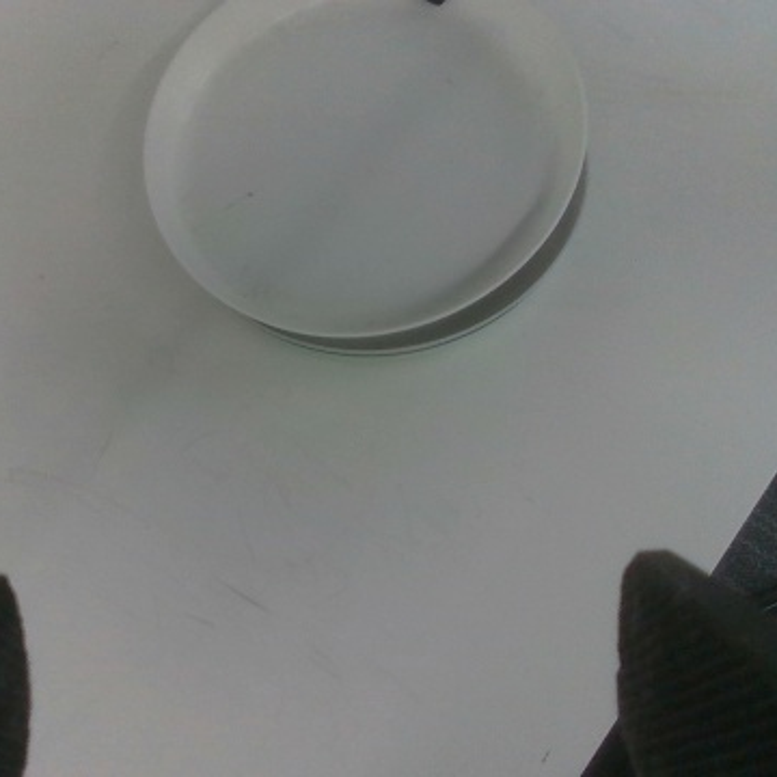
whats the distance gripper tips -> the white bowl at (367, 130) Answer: I'd put it at 0.38 meters.
